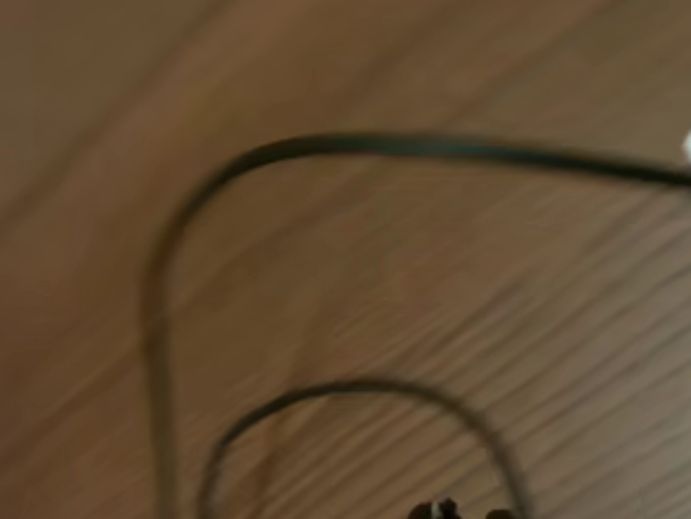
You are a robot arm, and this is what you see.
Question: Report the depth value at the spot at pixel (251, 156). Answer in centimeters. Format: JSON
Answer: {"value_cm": 43}

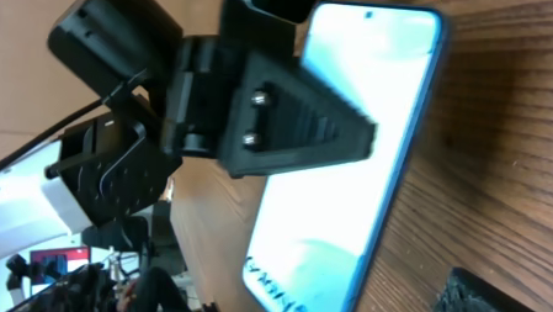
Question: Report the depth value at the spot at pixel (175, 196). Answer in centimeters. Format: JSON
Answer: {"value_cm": 92}

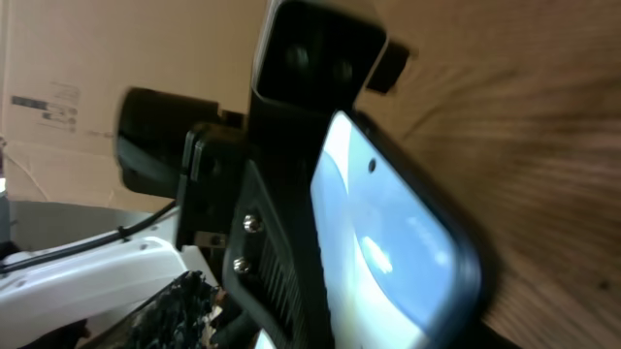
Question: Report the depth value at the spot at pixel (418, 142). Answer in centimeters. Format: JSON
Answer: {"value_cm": 34}

